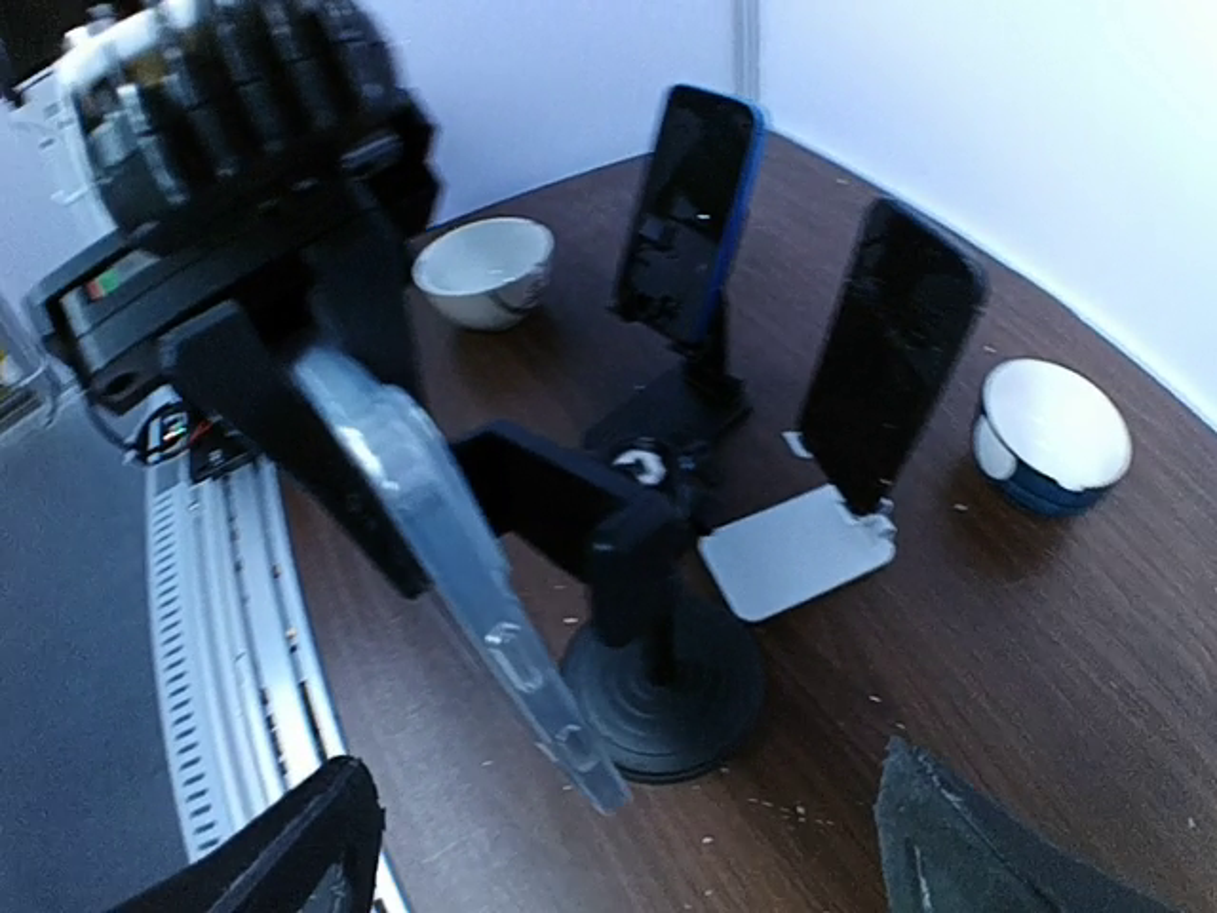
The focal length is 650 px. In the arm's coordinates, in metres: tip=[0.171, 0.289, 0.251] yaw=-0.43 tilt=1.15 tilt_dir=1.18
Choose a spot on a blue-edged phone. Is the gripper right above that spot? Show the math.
Blue-edged phone: pixel (687, 229)
Going straight down, the gripper lands at: (666, 887)
Error right in the picture ≈ 0.032 m
Error up in the picture ≈ 0.307 m
Picture right, in the arm's axes = (cos(yaw), sin(yaw)) = (cos(-0.43), sin(-0.43)) = (0.909, -0.417)
Picture up, in the arm's axes = (-sin(yaw), cos(yaw)) = (0.417, 0.909)
Move = error right * picture right + error up * picture up = 0.032 * (0.909, -0.417) + 0.307 * (0.417, 0.909) = (0.157, 0.266) m
Target = tip + move = (0.171, 0.289) + (0.157, 0.266) = (0.328, 0.555) m
Length of the move = sqrt(0.157^2 + 0.266^2) = 0.309 m
Lined up (within 0.02 m)? 0.309 >= 0.02, so no
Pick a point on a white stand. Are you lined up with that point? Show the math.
White stand: pixel (784, 556)
Going straight down, the gripper lands at: (666, 887)
Error right in the picture ≈ 0.079 m
Error up in the picture ≈ 0.186 m
Picture right, in the arm's axes = (cos(yaw), sin(yaw)) = (cos(-0.43), sin(-0.43)) = (0.909, -0.417)
Picture up, in the arm's axes = (-sin(yaw), cos(yaw)) = (0.417, 0.909)
Move = error right * picture right + error up * picture up = 0.079 * (0.909, -0.417) + 0.186 * (0.417, 0.909) = (0.149, 0.136) m
Target = tip + move = (0.171, 0.289) + (0.149, 0.136) = (0.320, 0.425) m
Length of the move = sqrt(0.149^2 + 0.136^2) = 0.202 m
Lined up (within 0.02 m)? 0.202 >= 0.02, so no
